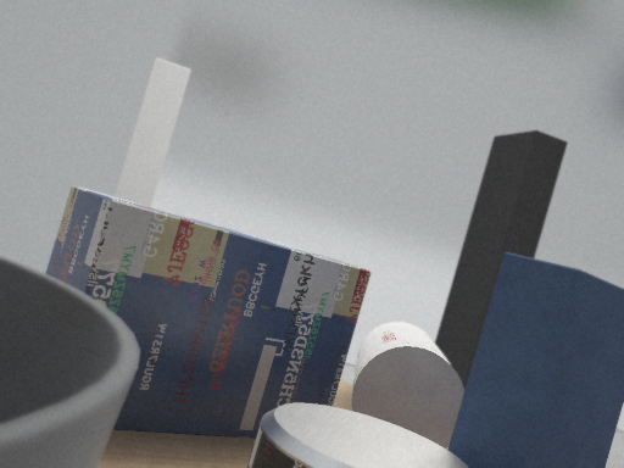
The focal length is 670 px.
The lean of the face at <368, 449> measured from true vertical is 90 degrees.
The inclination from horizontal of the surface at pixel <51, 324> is 84 degrees.
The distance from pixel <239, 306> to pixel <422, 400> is 12.1 centimetres.
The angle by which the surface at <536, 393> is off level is 90 degrees.
